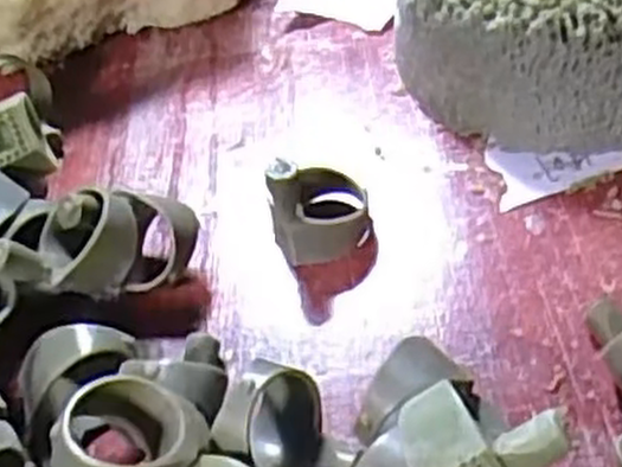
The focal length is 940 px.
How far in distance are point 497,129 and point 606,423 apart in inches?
3.53

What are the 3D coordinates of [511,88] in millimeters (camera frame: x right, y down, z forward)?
(54, -39, 246)

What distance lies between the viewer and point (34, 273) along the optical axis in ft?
0.76

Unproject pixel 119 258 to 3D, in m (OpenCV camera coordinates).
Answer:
(-0.046, 0.006, 0.235)

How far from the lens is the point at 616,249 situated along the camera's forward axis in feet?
0.76

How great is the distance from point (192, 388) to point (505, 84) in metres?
0.11

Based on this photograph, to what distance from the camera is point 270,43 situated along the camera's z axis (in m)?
0.31

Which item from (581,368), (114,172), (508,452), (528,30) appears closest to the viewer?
(508,452)

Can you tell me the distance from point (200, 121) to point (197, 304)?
72mm

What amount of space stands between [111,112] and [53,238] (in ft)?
0.24

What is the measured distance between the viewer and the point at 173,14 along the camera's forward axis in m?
0.32

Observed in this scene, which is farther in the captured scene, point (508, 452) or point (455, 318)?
point (455, 318)

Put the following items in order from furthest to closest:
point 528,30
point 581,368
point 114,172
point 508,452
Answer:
point 114,172 > point 528,30 > point 581,368 > point 508,452

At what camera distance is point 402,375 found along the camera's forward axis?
19.4 centimetres

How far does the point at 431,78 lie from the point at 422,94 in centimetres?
1.0

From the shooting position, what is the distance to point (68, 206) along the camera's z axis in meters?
0.23

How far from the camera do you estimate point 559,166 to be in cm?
25.5

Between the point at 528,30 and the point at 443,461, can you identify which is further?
the point at 528,30

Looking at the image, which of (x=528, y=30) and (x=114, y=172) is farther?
(x=114, y=172)

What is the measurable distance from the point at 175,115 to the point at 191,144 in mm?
14

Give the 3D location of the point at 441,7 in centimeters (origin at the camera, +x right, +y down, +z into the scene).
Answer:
(3.5, -6.2, 25.0)

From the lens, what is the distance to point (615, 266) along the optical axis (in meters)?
0.23

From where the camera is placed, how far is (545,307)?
8.89 inches
